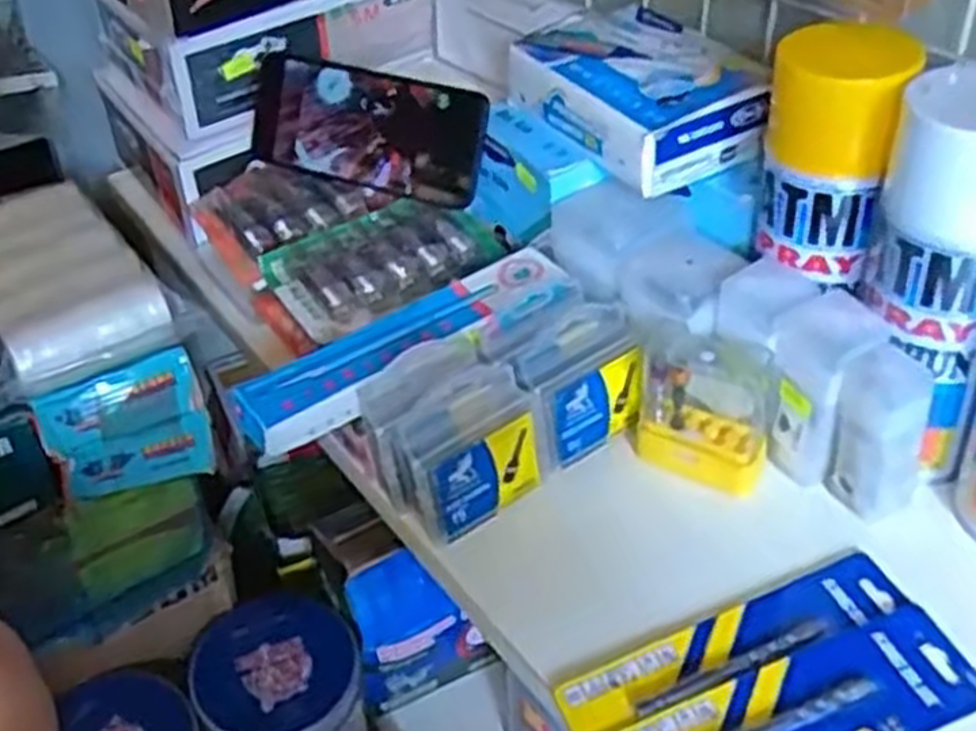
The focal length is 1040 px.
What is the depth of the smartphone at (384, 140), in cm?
67.3
